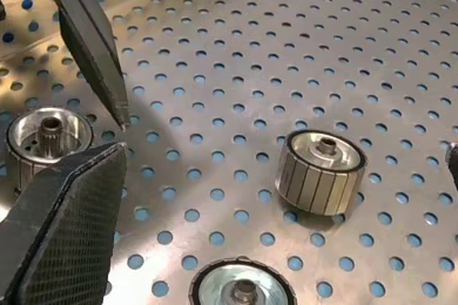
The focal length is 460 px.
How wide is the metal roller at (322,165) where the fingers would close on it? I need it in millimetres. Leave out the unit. 35
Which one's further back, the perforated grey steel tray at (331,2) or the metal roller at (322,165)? perforated grey steel tray
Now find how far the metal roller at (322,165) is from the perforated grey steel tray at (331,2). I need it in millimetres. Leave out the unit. 167
